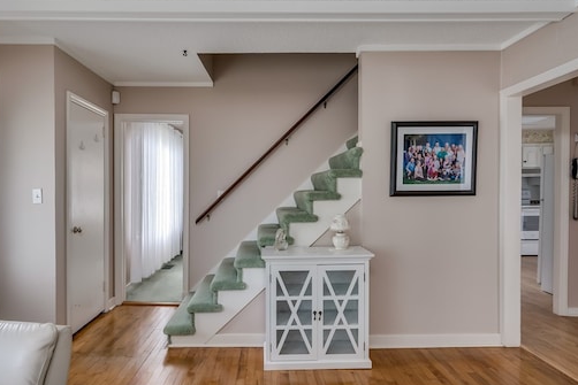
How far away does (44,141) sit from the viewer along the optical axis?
2.87 meters

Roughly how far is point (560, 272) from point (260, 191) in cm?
310

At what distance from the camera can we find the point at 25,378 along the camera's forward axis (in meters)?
1.50

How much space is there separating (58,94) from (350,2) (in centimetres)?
227

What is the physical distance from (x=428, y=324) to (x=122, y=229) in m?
3.16

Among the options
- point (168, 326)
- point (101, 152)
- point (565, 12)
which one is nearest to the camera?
point (565, 12)

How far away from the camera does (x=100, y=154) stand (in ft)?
12.3

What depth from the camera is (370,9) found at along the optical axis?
2465 millimetres

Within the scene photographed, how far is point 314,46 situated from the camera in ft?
10.1

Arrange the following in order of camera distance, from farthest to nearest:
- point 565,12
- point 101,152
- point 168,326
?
1. point 101,152
2. point 168,326
3. point 565,12

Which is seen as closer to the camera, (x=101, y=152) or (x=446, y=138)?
(x=446, y=138)

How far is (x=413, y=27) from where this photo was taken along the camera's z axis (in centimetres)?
274

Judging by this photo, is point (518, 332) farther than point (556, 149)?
No

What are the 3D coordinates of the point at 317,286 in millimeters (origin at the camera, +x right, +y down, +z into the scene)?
(197, 667, 2693)

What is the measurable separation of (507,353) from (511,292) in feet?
1.54

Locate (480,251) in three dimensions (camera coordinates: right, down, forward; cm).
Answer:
(155, 48, 313)

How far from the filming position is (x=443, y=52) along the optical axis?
3115mm

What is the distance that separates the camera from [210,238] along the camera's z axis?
4.07 meters

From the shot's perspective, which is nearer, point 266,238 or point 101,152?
point 266,238

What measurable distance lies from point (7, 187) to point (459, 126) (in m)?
3.51

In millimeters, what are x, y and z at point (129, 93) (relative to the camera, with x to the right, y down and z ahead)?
(-1703, -1053, 4065)

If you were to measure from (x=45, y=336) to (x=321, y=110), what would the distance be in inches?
128

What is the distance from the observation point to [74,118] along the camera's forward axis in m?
3.19
